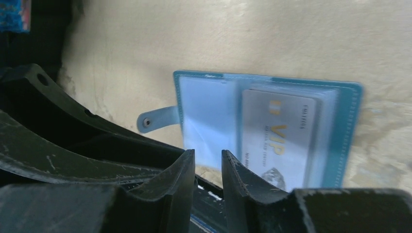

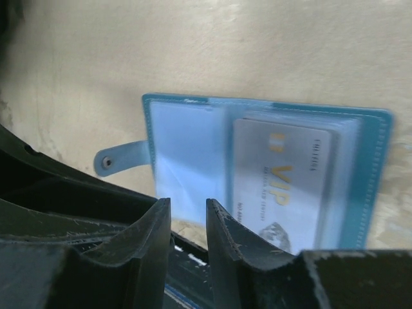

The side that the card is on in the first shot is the right.
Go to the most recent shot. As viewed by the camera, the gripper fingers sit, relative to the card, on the left.
